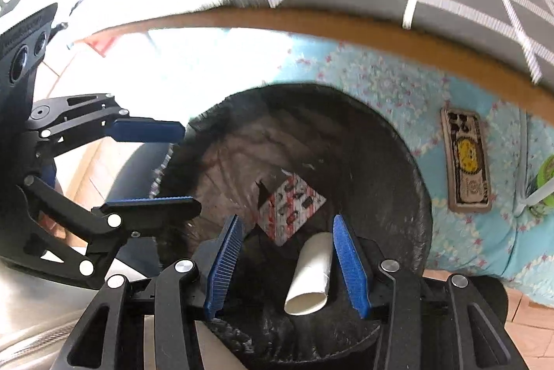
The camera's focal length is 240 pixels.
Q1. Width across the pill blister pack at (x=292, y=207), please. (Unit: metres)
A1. It's about 0.062 metres across.

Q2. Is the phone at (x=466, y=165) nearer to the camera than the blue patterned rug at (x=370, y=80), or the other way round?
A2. The phone is in front.

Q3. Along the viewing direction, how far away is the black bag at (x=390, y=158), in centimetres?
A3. It's about 16.3 centimetres away.

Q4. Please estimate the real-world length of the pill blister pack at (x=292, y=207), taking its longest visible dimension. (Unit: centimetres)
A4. Looks like 9.0 centimetres.

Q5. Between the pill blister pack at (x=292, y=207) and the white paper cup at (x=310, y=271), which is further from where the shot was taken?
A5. The pill blister pack is deeper.

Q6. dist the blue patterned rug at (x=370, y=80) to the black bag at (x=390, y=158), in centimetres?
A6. 23.5 centimetres or so.

